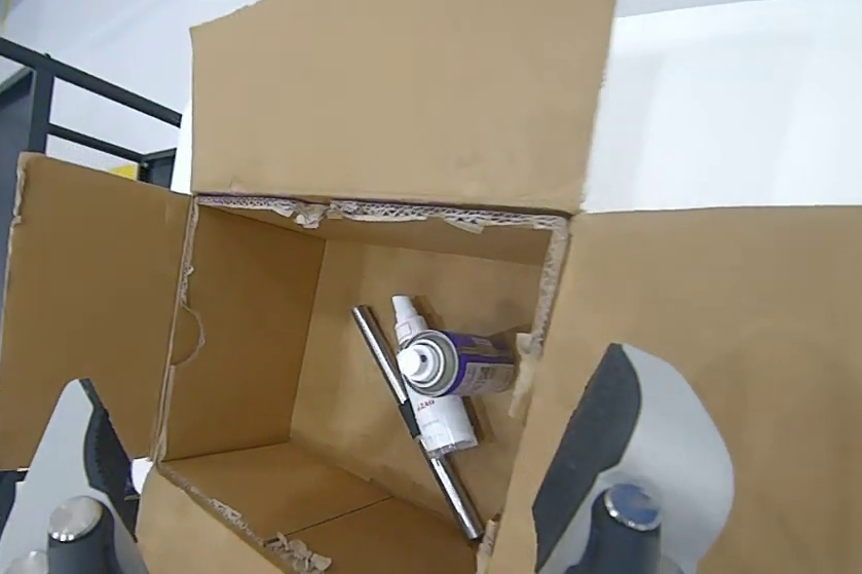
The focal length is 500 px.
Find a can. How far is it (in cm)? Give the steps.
Position in the image: (441, 361)
Edge pixels: (456, 333), (456, 395)
Apparent size = 395 - 333 = 62 px
Real size ~ 4.0 cm
Depth = focal length * real size / apparent size = 500 * 4.0 / 62 = 32.3 cm
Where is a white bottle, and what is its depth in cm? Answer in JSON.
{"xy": [445, 421], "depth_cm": 37.4}
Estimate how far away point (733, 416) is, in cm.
17.5
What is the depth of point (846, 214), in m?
0.156
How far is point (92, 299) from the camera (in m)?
0.367
